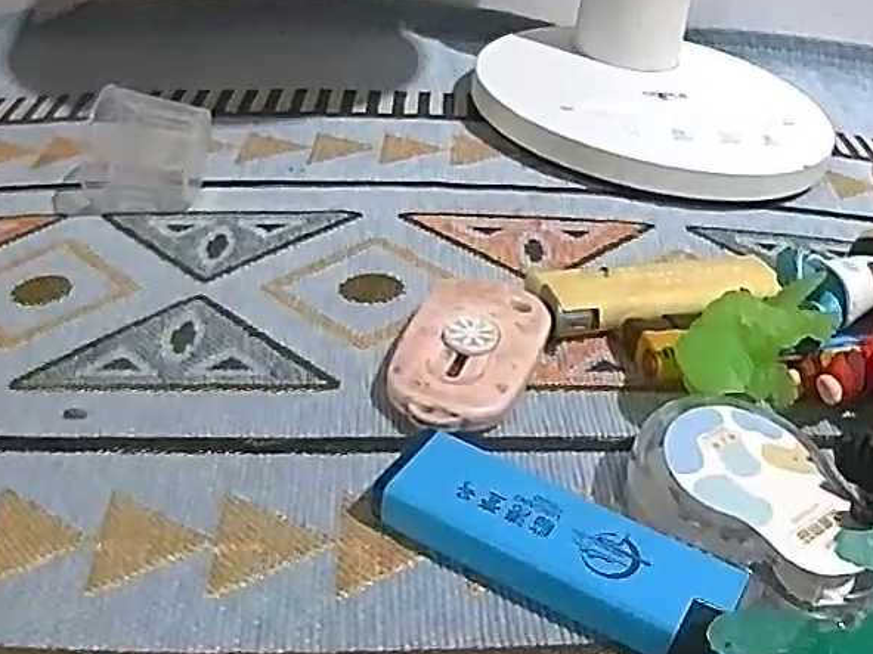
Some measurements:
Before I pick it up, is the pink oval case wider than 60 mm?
no
